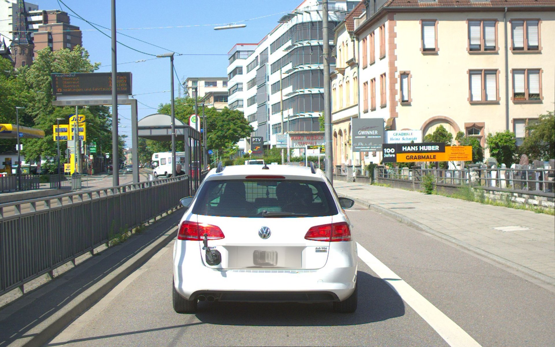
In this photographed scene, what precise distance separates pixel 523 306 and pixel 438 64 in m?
57.4

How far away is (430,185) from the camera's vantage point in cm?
3847

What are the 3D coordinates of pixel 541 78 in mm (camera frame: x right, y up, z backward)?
(18037, 6147, -67080)

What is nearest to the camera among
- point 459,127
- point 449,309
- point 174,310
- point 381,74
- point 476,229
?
point 174,310

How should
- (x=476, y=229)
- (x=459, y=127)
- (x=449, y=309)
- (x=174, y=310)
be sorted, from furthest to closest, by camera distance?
(x=459, y=127) > (x=476, y=229) > (x=449, y=309) > (x=174, y=310)

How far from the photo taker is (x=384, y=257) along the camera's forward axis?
15.3 meters

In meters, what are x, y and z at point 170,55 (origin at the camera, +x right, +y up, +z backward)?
(-3.23, 3.47, -30.36)

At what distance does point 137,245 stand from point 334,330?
27.3ft

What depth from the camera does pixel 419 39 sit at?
217 ft

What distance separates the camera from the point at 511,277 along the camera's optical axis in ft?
41.8

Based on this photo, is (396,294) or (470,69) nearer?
(396,294)

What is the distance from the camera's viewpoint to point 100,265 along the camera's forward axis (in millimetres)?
13358

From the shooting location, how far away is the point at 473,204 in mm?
28801

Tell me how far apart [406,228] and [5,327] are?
47.7ft

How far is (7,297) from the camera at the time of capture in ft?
31.2

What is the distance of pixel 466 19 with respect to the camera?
65.9 metres

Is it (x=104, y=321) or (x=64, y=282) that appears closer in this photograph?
(x=104, y=321)

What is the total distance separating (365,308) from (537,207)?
15513 mm

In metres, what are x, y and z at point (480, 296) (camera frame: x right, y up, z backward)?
(2.28, -1.39, -11.02)

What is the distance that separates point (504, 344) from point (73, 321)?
381 centimetres

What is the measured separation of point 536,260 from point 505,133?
53.2 metres

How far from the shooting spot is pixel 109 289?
1104cm

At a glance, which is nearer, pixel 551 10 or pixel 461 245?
pixel 461 245
